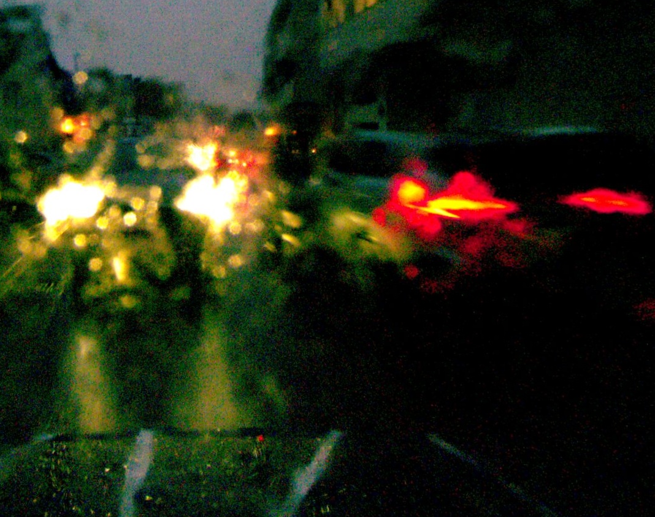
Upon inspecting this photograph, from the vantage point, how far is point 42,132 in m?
32.3

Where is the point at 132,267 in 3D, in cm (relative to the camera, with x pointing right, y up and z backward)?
(-210, -16, -595)

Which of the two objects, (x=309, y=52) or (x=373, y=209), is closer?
(x=373, y=209)

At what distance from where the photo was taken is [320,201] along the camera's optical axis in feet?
20.0

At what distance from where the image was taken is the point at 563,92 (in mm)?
11439

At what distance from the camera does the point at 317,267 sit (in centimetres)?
590

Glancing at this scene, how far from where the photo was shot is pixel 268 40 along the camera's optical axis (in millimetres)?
47693

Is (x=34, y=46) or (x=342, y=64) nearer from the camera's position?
(x=342, y=64)

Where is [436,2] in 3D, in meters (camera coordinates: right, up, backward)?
(2.51, 6.01, -13.76)

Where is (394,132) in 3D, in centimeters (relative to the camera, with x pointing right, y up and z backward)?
(194, 383, -1810)

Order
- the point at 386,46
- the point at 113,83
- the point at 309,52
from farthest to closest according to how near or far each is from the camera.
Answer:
the point at 113,83
the point at 309,52
the point at 386,46

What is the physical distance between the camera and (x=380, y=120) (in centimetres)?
1856

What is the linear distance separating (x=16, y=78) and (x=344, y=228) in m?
30.2

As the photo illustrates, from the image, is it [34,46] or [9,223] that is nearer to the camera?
[9,223]

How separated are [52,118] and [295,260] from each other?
34149 mm

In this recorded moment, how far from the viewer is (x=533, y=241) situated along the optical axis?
3.81 metres

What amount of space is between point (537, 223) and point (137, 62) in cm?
393

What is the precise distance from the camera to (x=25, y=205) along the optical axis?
974 cm

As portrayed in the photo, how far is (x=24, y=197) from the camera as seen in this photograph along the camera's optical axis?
382 inches

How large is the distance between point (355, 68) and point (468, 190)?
56.5ft

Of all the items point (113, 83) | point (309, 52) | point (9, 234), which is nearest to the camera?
point (9, 234)

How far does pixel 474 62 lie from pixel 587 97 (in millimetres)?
3504

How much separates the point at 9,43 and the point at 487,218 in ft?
103
